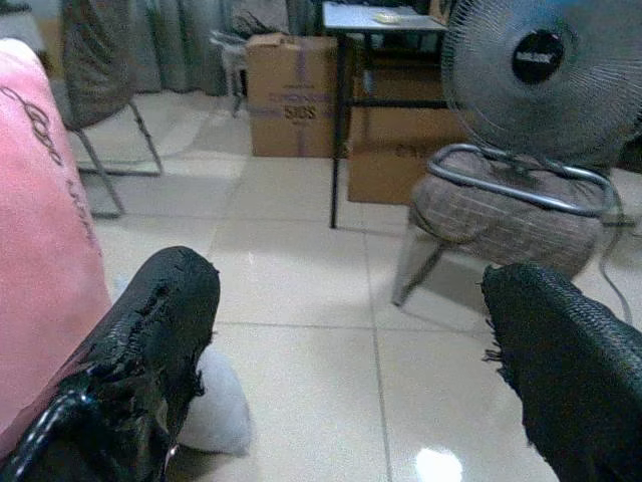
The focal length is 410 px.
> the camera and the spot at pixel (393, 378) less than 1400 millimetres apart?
yes
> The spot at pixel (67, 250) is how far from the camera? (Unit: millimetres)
347 millimetres
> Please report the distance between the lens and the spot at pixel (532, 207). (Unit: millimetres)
885 millimetres
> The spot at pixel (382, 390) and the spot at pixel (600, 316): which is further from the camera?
the spot at pixel (382, 390)
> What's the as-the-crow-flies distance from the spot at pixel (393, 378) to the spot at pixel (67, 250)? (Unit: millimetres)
863 millimetres
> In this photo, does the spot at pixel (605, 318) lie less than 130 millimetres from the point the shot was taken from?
yes
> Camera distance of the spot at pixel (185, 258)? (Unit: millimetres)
92 millimetres
